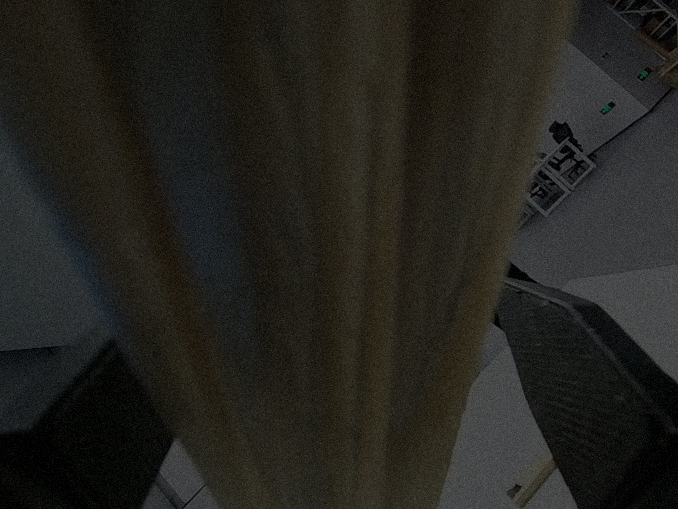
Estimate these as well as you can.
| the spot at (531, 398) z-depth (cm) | 7.9 |
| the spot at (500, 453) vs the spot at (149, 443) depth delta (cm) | 43.1 |
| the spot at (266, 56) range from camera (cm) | 4.5 |
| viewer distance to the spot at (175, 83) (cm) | 4.6 |
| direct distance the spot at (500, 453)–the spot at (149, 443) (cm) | 56.8 |
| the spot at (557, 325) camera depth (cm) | 6.7 |
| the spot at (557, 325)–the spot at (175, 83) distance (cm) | 8.1 |
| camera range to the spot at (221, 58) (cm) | 4.5 |
